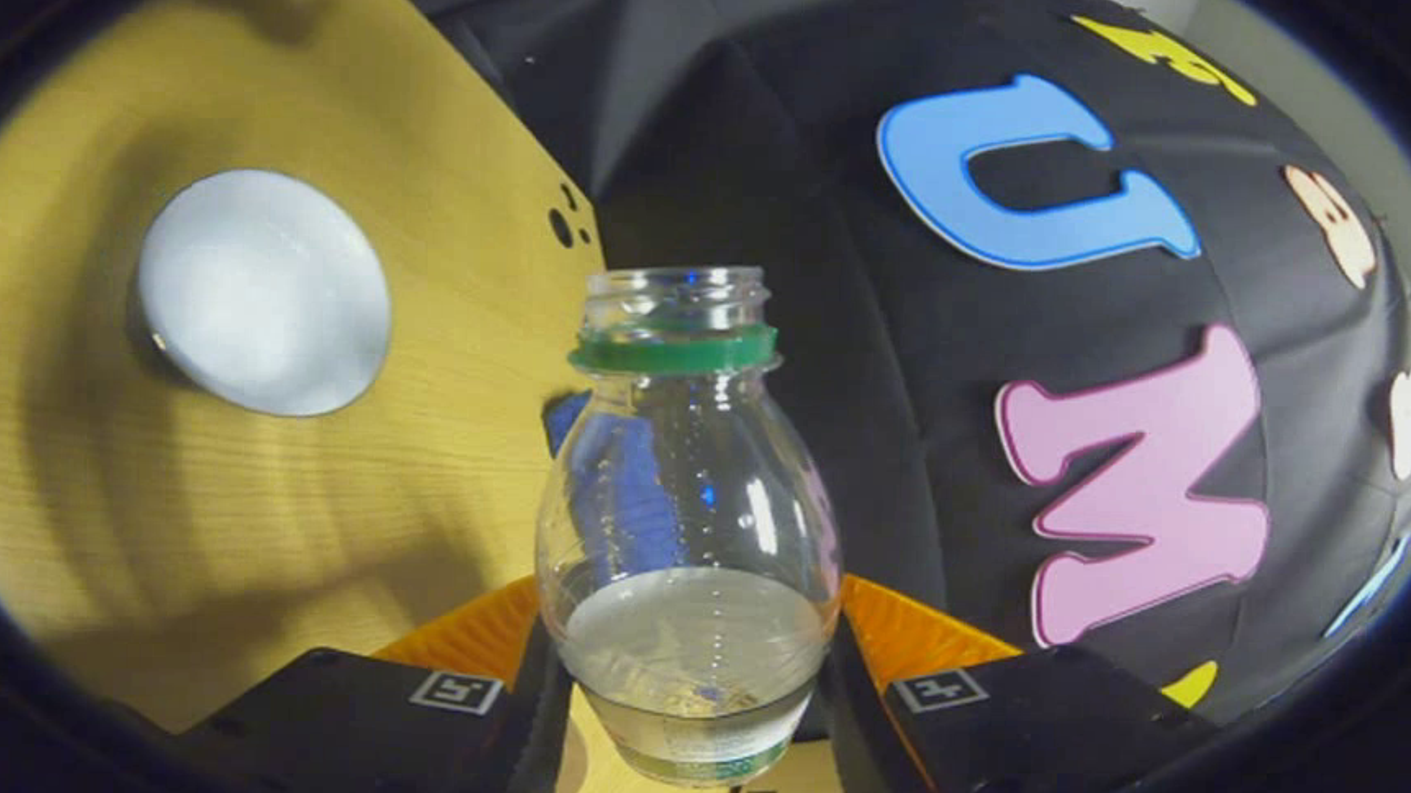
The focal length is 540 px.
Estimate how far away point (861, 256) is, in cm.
51.4
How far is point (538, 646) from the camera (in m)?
0.101
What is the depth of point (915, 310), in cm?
47.9
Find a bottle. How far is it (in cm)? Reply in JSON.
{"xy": [685, 528], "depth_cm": 8.9}
